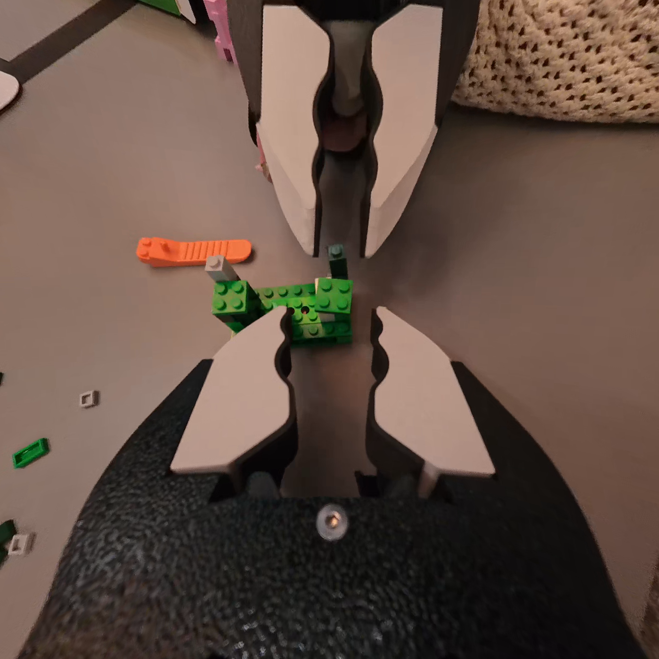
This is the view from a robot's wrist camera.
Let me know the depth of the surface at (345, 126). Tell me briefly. The surface at (345, 126) appears at a camera distance of 16.2cm.
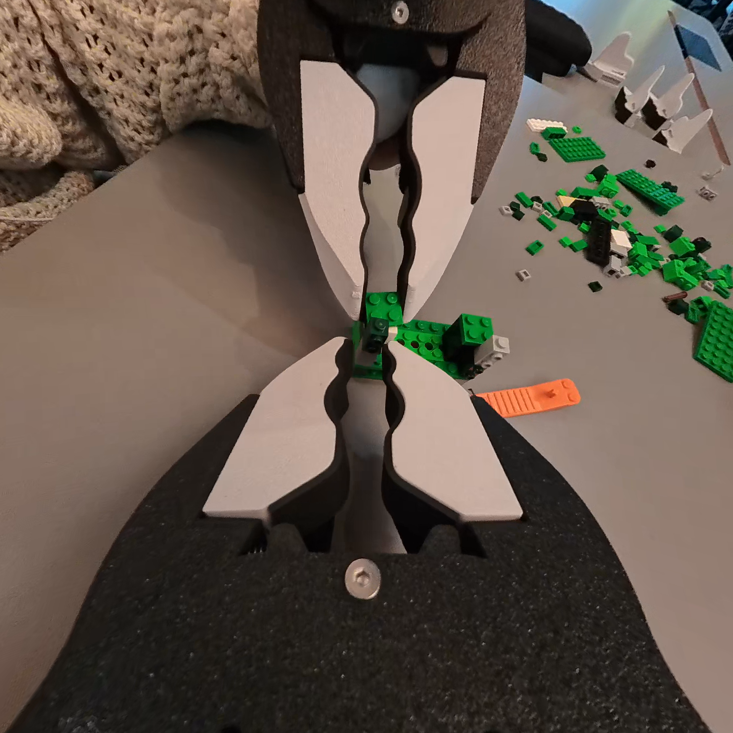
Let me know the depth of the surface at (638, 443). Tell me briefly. The surface at (638, 443) appears at a camera distance of 19.1cm.
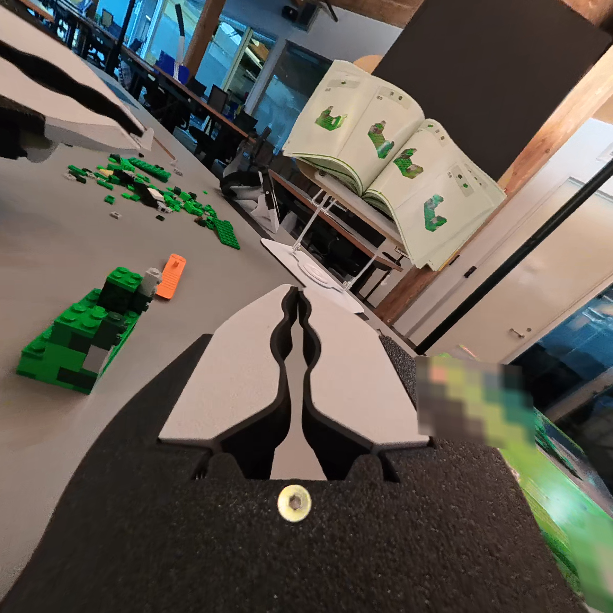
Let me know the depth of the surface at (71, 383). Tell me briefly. The surface at (71, 383) appears at a camera distance of 13.5cm.
